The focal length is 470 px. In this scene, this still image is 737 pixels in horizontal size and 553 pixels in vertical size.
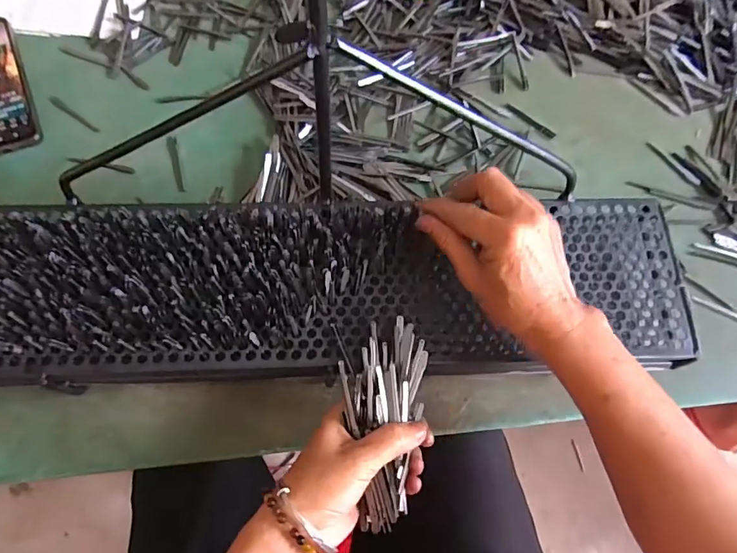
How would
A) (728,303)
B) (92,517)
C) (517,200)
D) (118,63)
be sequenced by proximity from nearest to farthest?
(517,200), (728,303), (118,63), (92,517)

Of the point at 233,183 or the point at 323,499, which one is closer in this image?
the point at 323,499

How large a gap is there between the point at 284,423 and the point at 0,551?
92.2 centimetres

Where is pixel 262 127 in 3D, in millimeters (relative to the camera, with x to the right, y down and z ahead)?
(-113, -155, 508)

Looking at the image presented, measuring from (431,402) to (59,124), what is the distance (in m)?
0.472

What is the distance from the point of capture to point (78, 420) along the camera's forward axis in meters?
0.386

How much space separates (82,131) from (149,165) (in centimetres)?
8.1

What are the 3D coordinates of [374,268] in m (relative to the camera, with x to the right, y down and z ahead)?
(0.004, -0.005, 0.390)

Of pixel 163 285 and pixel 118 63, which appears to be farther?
pixel 118 63

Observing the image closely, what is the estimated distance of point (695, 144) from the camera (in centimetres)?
54.4

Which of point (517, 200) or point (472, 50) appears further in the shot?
point (472, 50)

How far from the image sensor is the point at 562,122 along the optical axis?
1.777 feet

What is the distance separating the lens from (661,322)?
39.2 cm

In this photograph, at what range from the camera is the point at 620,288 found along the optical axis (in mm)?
402

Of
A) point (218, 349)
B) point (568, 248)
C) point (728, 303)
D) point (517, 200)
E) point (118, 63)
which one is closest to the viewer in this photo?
point (517, 200)

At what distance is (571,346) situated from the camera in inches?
12.07

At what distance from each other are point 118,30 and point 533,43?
0.471 m

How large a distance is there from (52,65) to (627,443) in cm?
64.9

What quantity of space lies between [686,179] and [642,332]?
0.228m

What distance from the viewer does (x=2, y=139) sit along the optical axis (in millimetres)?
476

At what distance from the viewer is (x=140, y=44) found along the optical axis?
1.769 ft

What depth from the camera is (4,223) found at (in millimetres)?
368

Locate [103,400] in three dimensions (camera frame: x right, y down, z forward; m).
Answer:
(-0.233, 0.110, 0.395)
